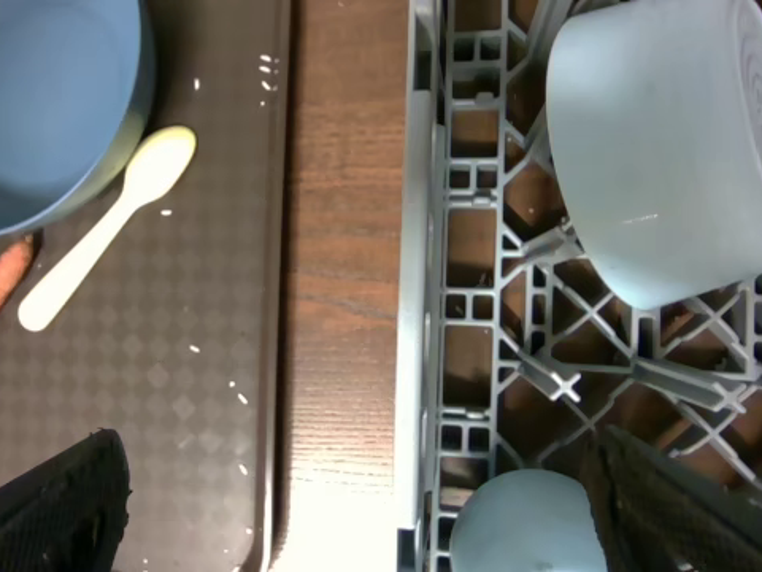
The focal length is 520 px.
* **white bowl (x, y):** (x=677, y=143)
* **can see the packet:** No.
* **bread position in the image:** Not visible.
